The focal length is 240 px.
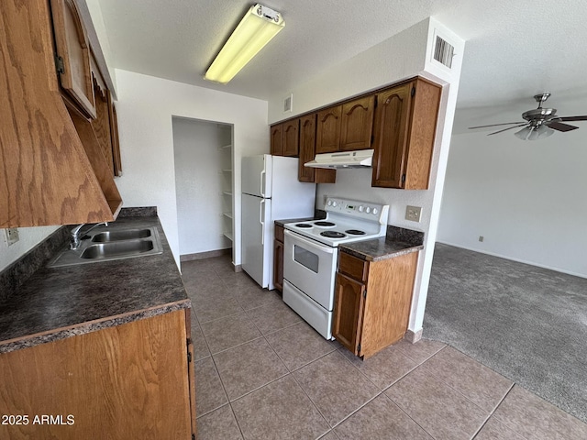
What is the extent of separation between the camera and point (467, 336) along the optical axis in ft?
7.34

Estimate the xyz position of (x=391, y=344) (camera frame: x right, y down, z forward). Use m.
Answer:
(0.84, 1.07, 2.07)

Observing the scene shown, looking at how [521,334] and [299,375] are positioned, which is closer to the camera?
[299,375]

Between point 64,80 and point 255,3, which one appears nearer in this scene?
point 64,80

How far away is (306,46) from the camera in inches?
76.3

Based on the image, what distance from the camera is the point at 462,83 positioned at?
2.60 meters

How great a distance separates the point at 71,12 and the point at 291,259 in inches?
84.3

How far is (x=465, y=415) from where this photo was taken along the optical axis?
4.89 ft

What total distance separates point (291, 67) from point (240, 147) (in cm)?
129

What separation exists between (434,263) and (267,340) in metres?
3.42

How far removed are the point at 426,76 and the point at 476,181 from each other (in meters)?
4.25

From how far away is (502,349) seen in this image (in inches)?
82.2

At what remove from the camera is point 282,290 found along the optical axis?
2732 mm

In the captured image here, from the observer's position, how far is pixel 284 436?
134 centimetres

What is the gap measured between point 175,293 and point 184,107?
2609mm

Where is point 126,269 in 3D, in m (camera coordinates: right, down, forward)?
(-0.89, 0.26, 1.27)

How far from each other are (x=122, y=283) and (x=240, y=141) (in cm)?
256

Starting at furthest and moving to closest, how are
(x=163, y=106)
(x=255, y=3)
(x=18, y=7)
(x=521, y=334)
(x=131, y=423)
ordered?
(x=163, y=106)
(x=521, y=334)
(x=255, y=3)
(x=131, y=423)
(x=18, y=7)

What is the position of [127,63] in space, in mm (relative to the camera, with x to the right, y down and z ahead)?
(-1631, -1541, 2355)

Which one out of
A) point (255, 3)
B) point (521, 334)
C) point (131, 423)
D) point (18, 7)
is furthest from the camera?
point (521, 334)

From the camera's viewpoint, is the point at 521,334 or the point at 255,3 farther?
the point at 521,334

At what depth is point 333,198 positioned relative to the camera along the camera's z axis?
2764 millimetres

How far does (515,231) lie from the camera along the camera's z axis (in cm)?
439
